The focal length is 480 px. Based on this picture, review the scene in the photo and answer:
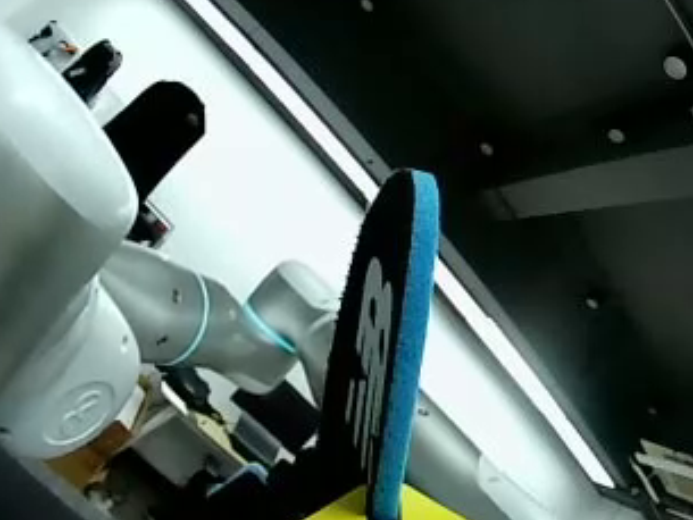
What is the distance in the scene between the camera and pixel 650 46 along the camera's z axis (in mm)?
1717

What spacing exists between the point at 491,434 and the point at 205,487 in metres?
2.431

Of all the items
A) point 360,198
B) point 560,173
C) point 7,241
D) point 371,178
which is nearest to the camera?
point 7,241

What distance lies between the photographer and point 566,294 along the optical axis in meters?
3.539

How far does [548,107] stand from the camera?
8.408 feet

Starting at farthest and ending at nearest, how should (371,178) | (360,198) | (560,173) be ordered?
(360,198) → (371,178) → (560,173)

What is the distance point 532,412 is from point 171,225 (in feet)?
10.945

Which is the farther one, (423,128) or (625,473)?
(625,473)

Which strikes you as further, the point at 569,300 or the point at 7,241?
the point at 569,300

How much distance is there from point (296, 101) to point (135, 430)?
2191mm

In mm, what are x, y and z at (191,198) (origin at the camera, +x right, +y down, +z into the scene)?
(-1032, -420, 3082)

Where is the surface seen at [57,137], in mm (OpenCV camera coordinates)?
(-79, -35, 112)

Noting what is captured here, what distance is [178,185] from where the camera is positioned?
305.5 centimetres

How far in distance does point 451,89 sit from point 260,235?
1665 millimetres

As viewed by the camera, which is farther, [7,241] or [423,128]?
[423,128]

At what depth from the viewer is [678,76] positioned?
1.647m

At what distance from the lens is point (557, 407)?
11.472ft

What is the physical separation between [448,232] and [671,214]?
1.536m

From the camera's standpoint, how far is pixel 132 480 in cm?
285.6

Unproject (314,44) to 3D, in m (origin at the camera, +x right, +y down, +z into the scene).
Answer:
(-0.239, -1.478, 3.053)

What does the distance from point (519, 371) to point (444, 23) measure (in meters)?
2.622

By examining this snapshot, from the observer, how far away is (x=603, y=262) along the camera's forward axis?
10.135 ft

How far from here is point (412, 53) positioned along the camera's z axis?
10.495 feet
